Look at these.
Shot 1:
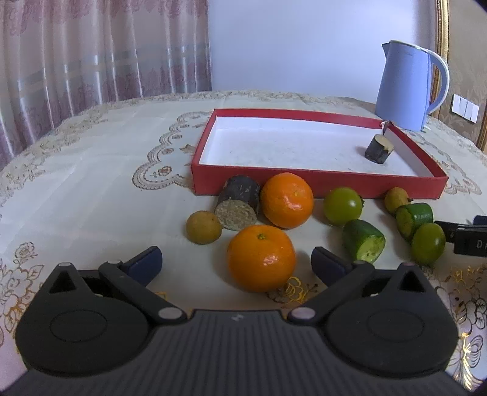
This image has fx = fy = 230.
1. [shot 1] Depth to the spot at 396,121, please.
0.454 metres
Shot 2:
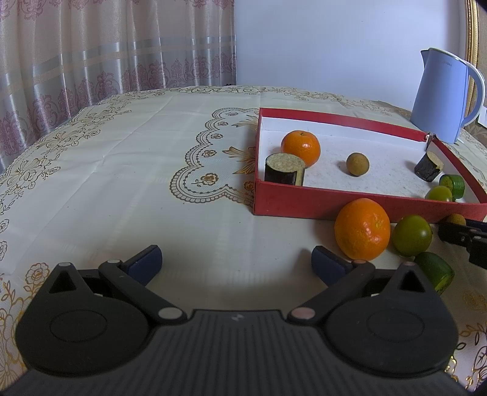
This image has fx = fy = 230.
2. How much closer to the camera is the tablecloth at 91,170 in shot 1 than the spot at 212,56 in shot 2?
0.817 metres
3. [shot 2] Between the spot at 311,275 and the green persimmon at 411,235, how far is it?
0.087 metres
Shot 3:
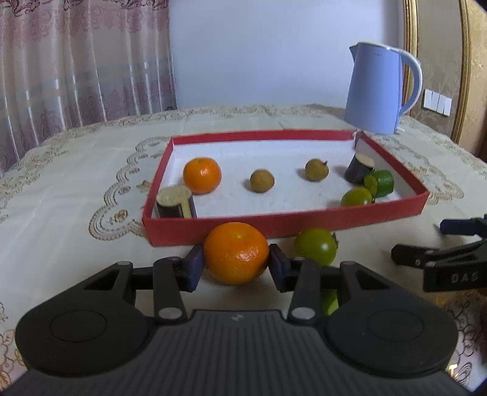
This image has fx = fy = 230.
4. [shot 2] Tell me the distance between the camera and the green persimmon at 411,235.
0.134 metres
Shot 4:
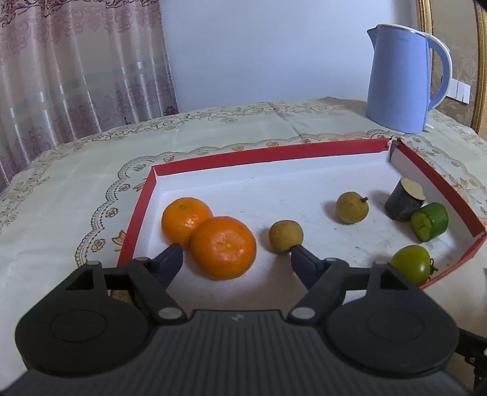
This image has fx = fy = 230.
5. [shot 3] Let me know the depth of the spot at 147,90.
1.067 metres
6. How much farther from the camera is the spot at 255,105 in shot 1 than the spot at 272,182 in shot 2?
0.305 metres
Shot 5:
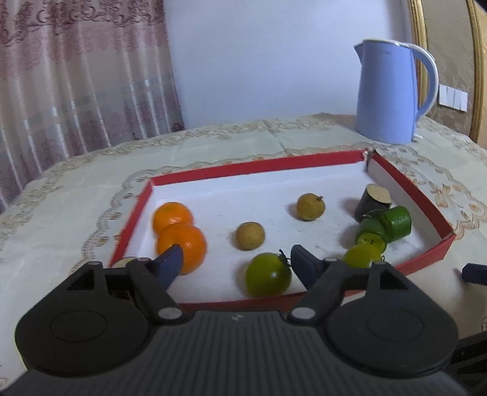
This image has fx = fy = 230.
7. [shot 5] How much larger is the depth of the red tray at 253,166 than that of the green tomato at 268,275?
0.144 metres
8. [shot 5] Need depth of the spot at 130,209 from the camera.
0.290 metres
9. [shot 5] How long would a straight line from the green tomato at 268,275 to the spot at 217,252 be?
0.075 metres
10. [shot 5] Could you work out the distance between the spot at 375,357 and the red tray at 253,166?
0.264 metres
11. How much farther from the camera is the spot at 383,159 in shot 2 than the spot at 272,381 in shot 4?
0.230 metres
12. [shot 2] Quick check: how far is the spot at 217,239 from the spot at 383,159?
0.252 metres
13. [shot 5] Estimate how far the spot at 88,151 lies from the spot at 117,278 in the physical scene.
0.965 metres
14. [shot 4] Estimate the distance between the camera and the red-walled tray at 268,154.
0.247 metres
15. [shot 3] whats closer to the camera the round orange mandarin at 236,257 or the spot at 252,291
The round orange mandarin at 236,257
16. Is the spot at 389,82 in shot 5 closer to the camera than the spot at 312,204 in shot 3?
Nope
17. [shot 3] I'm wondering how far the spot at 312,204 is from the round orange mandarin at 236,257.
0.138 metres
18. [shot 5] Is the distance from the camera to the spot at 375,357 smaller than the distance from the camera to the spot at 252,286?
Yep
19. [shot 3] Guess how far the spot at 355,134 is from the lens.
0.347 metres
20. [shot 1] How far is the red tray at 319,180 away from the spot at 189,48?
1.238 metres
